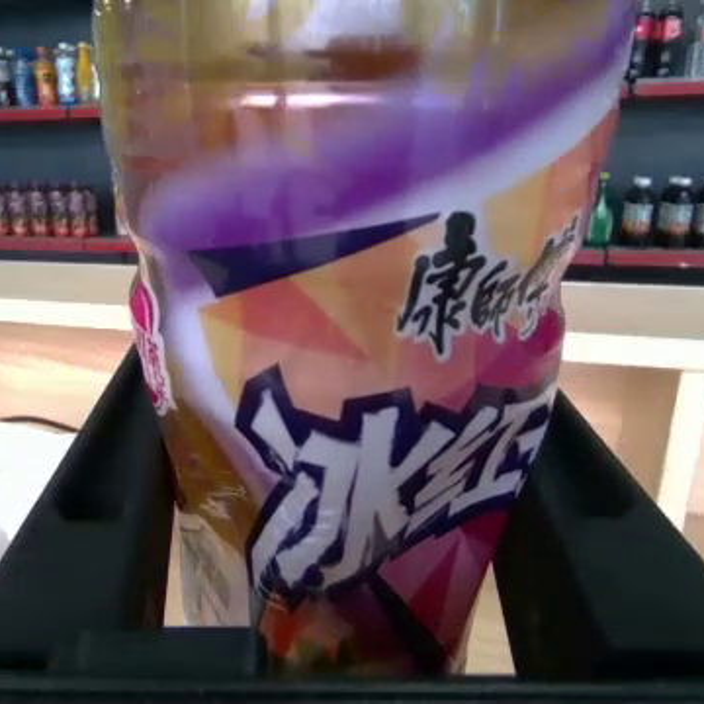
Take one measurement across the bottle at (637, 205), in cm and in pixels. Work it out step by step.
Actual span ≈ 16.6 cm
Endpoints: (635, 246), (640, 177)
Span in the image = √((640 - 635)² + (246 - 177)²) = 69 px
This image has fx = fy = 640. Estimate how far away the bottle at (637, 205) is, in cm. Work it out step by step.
Depth = focal length · actual span / span in the image = 640 · 16.6 / 69 = 154.0 cm
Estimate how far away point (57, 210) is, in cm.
190.3
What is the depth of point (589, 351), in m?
0.386
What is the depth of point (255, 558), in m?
0.086
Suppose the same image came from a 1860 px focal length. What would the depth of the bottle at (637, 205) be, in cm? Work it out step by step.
Depth = focal length · actual span / span in the image = 1860 · 16.6 / 69 = 447.5 cm
